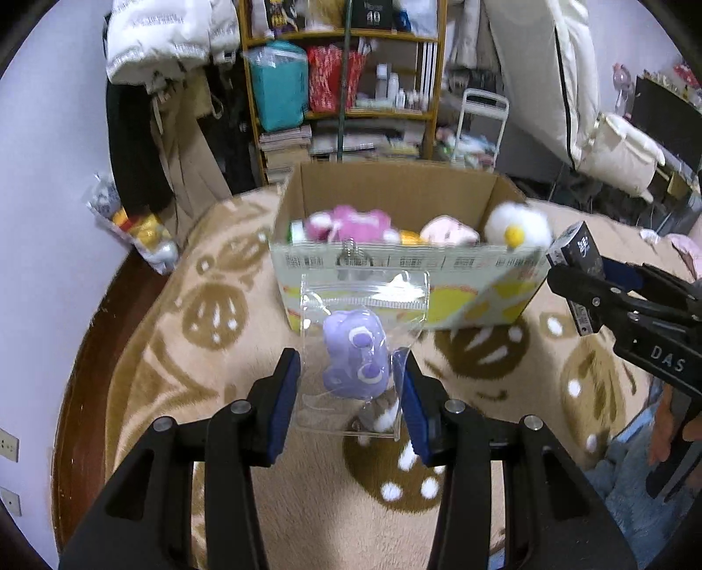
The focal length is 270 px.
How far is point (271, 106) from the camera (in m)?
0.746
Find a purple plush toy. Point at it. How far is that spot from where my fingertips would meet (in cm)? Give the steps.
Where the fingertips would meet: at (346, 356), depth ~ 13.1 cm
Purple plush toy: at (356, 361), depth ~ 10.6 cm
Ahead = object depth - fingertip depth = 10.6 - 13.1 = -2.5 cm
Right of the fingertips ~ 0.4 cm
Down from the fingertips ~ -0.5 cm
Straight-line distance = sqrt(ahead**2 + right**2 + down**2) = sqrt((-2.5)**2 + 0.4**2 + (-0.5)**2) = 2.6 cm
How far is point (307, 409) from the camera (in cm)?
11.2
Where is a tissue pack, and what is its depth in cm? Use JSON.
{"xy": [579, 259], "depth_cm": 11.5}
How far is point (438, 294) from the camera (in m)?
0.214
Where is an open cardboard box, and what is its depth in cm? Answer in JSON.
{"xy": [468, 285], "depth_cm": 20.7}
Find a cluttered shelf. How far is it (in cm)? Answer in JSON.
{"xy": [342, 88], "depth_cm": 71.5}
